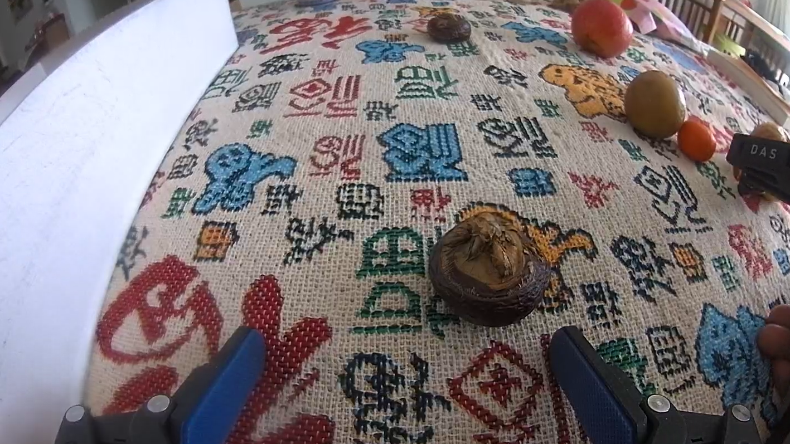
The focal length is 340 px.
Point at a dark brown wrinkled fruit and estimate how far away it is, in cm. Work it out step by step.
Position in the image: (489, 273)
Edge pixels: (455, 225), (520, 319)
Apparent size = sqrt((520 - 455)^2 + (319 - 225)^2) = 114 px
Actual size: about 3.7 cm
Distance = focal length * actual size / apparent size = 340 * 3.7 / 114 = 11.0 cm
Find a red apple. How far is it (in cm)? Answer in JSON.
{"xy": [601, 27], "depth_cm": 24.9}
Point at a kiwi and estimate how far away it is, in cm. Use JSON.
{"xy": [654, 104], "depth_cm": 17.2}
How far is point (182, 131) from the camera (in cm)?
20.7
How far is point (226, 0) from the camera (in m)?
0.262
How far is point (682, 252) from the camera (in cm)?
13.0
